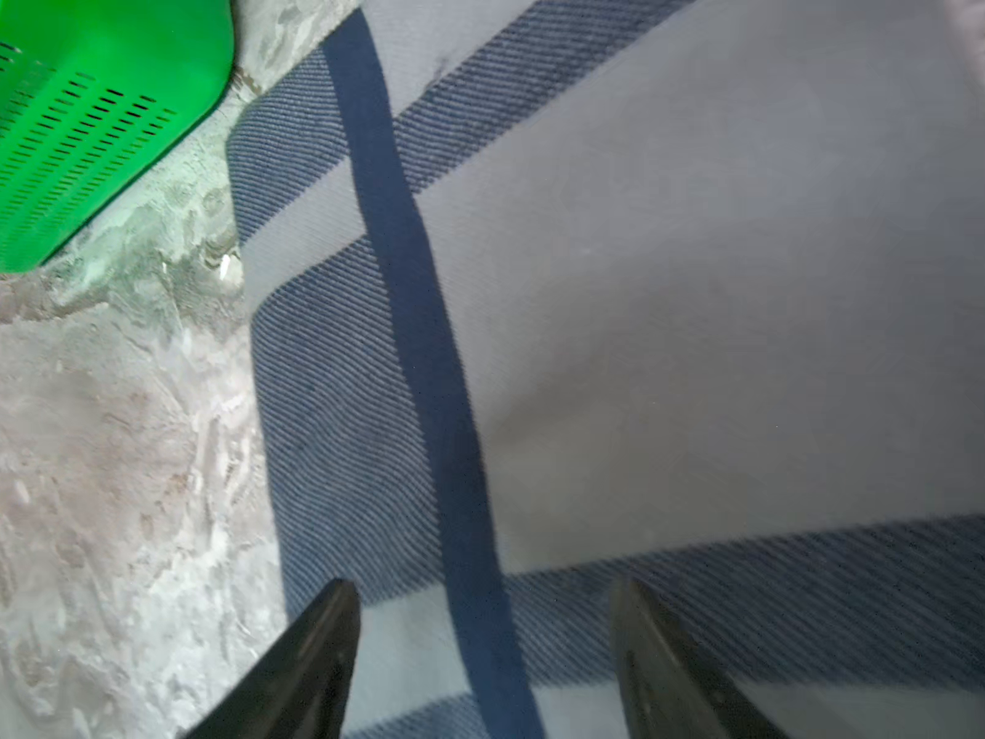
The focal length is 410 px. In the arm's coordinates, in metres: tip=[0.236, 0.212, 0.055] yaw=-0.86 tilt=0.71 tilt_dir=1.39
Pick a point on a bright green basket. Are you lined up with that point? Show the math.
Bright green basket: pixel (65, 88)
Going straight down, the gripper lands at: (556, 543)
Gap right in the image: about -0.215 m
Gap up in the image: about 0.176 m
Image right, in the arm's axes = (cos(yaw), sin(yaw)) = (cos(-0.86), sin(-0.86)) = (0.652, -0.758)
Image up, in the arm's axes = (-sin(yaw), cos(yaw)) = (0.758, 0.652)
Move = gap right * image right + gap up * image up = -0.215 * (0.652, -0.758) + 0.176 * (0.758, 0.652) = (-0.007, 0.278) m
New position = tip + move = (0.236, 0.212) + (-0.007, 0.278) = (0.229, 0.490) m
Length of the move = sqrt((-0.007)^2 + 0.278^2) = 0.278 m
Lined up (within 0.02 m)? 0.278 >= 0.02, so no
